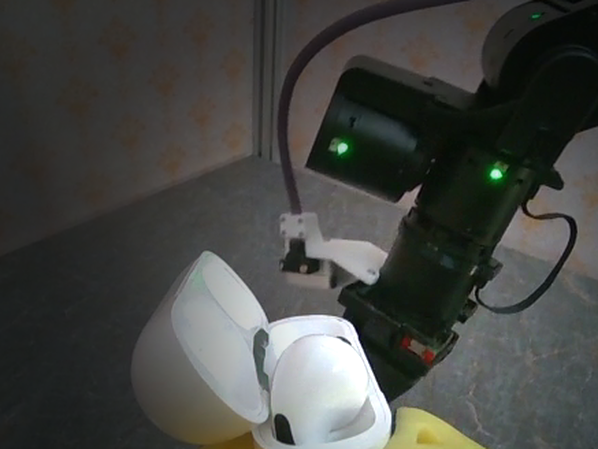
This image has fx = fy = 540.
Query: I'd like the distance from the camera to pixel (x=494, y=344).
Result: 0.561m.
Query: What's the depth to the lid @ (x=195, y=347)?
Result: 0.070m.
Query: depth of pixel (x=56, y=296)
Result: 0.592m.
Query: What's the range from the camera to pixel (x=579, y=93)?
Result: 0.244m.
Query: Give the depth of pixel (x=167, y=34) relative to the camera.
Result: 0.771m.
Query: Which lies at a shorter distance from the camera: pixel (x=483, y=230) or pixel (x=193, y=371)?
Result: Pixel (x=193, y=371).
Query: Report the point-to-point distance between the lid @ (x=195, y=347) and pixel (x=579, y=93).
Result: 0.238m.
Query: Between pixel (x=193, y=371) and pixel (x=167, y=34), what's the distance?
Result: 0.778m.
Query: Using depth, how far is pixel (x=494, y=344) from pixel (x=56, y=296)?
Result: 0.478m.
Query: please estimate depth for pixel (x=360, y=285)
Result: 0.333m.
